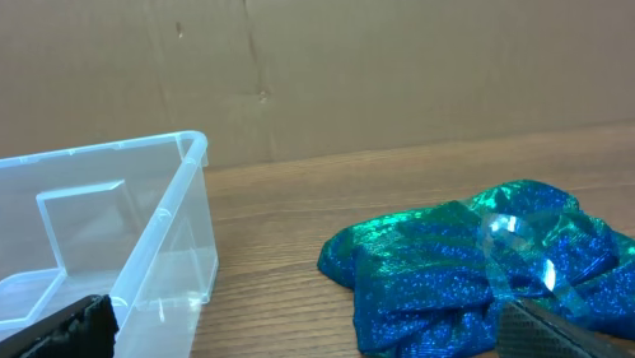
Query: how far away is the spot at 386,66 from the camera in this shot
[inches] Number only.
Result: 23.5
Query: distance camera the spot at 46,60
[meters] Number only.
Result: 0.597
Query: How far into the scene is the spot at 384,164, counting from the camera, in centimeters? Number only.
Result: 58.9
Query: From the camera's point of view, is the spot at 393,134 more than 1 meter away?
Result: No
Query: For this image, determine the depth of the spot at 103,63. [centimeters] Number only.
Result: 59.8
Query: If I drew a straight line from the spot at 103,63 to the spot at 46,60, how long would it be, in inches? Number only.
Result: 3.4
